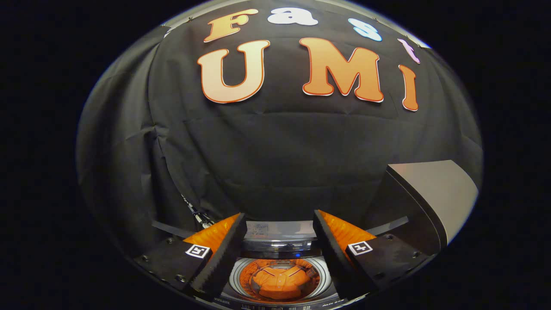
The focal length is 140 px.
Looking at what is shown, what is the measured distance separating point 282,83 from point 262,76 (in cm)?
8.4

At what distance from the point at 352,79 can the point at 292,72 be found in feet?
0.799

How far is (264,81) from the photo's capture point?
1.468 ft

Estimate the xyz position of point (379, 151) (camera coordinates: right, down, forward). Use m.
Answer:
(0.481, -0.049, 0.556)

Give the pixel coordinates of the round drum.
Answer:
[234,275]

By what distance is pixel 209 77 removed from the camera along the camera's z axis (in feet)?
1.440

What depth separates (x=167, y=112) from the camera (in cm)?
46.7

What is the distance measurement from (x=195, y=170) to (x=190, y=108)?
364 millimetres

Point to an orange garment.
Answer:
(280, 282)

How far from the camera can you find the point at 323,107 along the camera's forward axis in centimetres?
48.7

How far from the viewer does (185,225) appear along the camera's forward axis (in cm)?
62.6

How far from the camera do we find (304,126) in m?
0.529

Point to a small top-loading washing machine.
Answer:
(280, 241)

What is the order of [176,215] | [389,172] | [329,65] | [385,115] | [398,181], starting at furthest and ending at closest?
[176,215]
[385,115]
[329,65]
[389,172]
[398,181]

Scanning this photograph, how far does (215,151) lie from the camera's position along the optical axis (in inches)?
24.10

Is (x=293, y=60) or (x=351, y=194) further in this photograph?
(x=351, y=194)

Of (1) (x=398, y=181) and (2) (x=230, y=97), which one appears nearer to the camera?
(1) (x=398, y=181)

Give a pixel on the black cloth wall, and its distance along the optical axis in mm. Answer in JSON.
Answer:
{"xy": [275, 150], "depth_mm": 587}

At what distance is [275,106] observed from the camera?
0.499m

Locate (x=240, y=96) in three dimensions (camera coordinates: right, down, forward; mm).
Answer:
(-149, -285, 482)

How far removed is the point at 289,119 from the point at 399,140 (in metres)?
0.581
